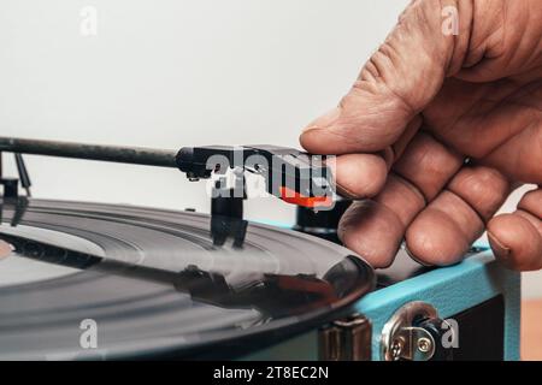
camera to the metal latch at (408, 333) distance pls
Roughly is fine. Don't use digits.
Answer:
Thirty-nine centimetres.
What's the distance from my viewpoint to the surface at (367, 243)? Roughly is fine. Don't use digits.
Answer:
Forty-six centimetres.
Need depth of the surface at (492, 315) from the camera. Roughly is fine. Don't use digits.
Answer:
Forty-seven centimetres.
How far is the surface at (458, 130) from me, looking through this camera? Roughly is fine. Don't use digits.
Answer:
Fifty-three centimetres.
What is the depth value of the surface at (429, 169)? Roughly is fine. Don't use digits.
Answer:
Fifty-three centimetres.
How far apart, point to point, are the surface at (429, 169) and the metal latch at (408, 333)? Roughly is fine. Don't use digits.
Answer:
Sixteen centimetres.
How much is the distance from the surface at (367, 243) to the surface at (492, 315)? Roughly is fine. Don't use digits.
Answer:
Six centimetres.
